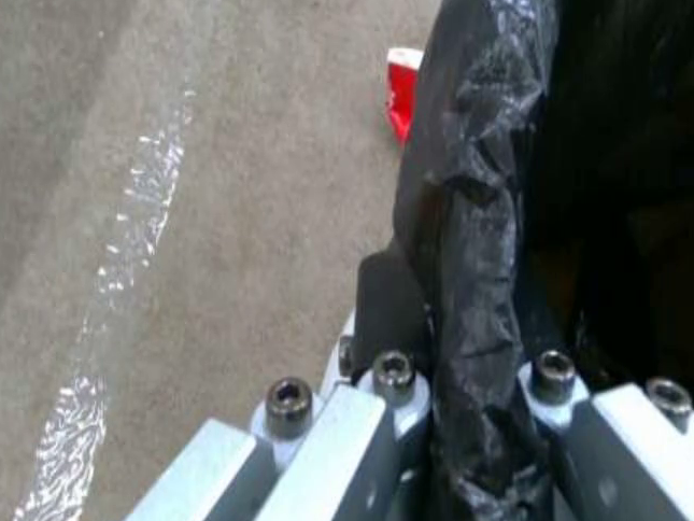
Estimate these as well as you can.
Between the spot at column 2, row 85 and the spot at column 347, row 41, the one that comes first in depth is the spot at column 2, row 85.
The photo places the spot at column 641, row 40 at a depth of 15.3 cm.
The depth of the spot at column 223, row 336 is 53.3 cm.
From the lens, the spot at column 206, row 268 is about 55.6 cm away.
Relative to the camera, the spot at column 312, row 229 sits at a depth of 59.0 cm.
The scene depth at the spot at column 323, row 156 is 62.7 cm.
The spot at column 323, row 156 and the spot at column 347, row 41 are 14.7 cm apart.
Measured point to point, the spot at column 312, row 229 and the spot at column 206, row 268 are 11.6 cm apart.
